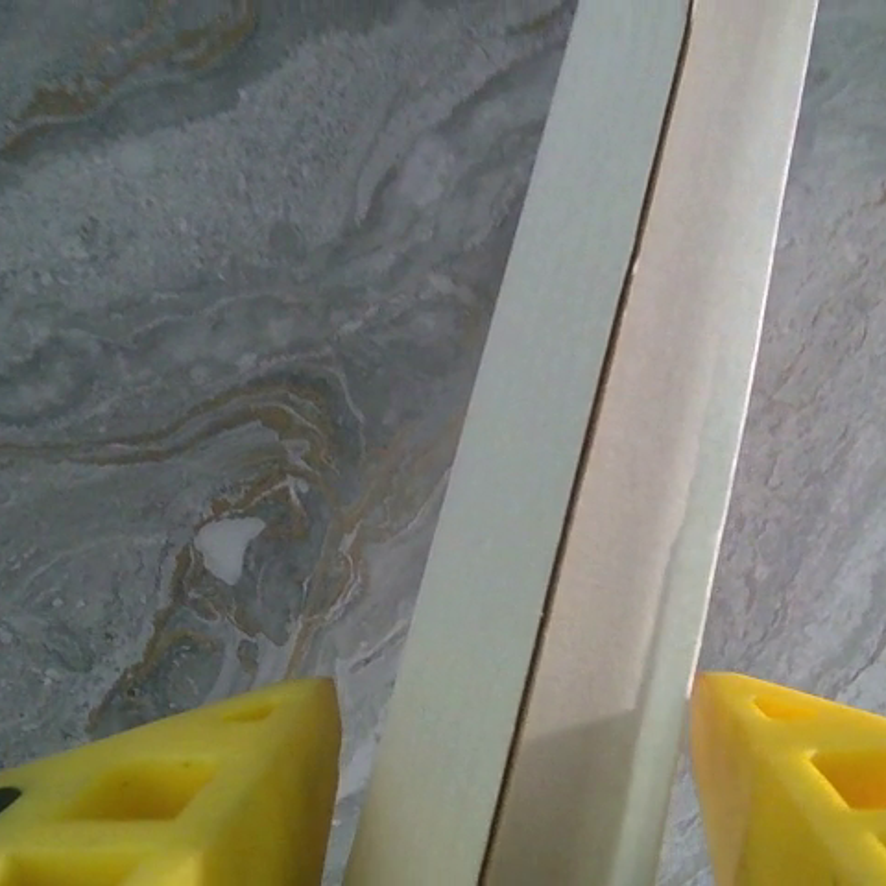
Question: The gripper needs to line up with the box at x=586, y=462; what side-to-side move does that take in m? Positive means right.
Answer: 0.009

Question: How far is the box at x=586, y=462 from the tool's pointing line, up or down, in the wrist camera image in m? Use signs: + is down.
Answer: -0.030

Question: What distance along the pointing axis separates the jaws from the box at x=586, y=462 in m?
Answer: 0.014

